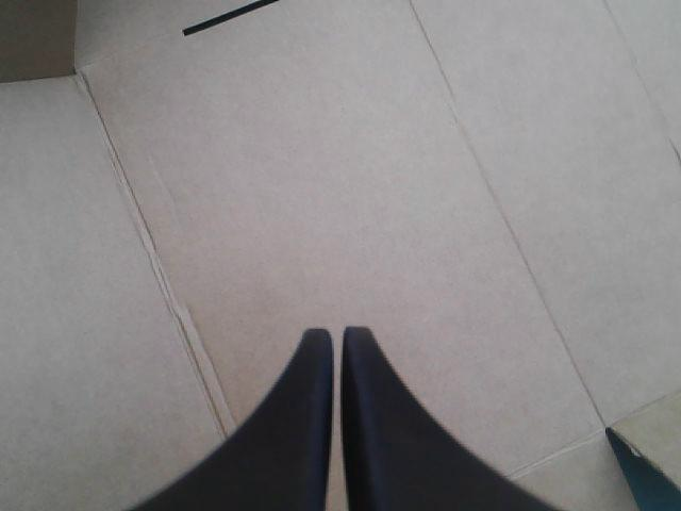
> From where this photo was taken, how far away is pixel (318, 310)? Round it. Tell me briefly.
Estimated at 11 inches.
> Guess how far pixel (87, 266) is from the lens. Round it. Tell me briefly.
Roughly 11 inches from the viewpoint.
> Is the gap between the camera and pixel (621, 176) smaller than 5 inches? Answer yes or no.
No
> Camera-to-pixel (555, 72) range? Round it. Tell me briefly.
Roughly 12 inches.
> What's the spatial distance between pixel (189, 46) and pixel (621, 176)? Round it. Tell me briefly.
Around 10 inches, point to point.
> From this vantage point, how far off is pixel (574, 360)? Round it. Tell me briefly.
About 11 inches from the camera.
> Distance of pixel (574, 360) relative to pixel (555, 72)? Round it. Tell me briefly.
Around 6 inches, point to point.
